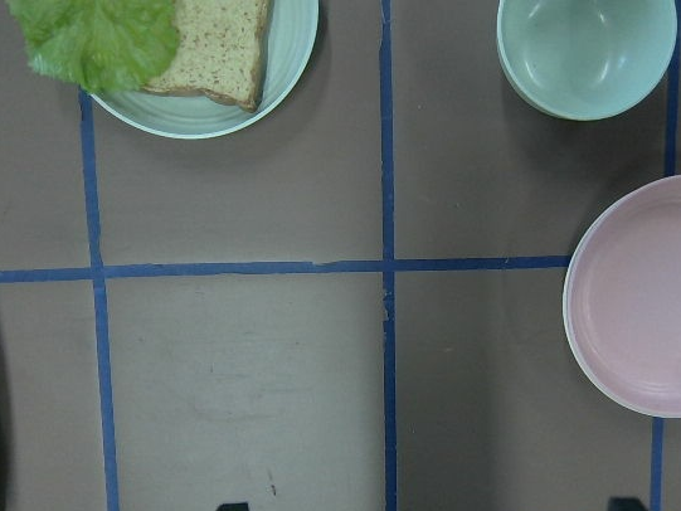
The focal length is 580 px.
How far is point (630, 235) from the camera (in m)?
0.494
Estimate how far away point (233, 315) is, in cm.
49.4
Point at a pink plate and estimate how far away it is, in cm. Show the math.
Position in the image: (671, 301)
Edge pixels: (670, 178), (670, 415)
Span in the image = 415 - 178 = 237 px
Real span ≈ 19.9 cm
Distance = focal length × real span / span in the image = 580 × 19.9 / 237 = 48.7 cm
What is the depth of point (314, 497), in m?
0.516
